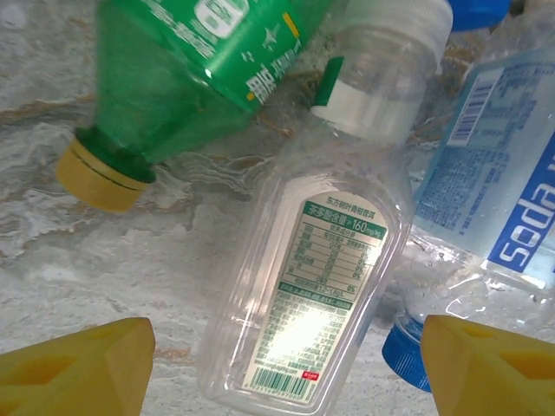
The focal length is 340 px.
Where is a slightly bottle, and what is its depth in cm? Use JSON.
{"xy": [330, 217], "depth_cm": 11.0}
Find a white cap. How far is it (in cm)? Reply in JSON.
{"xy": [425, 21], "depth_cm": 11.8}
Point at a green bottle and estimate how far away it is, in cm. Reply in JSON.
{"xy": [187, 68], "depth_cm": 9.9}
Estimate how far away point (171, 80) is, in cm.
10.2
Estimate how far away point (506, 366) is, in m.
0.063
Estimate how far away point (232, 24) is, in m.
0.096
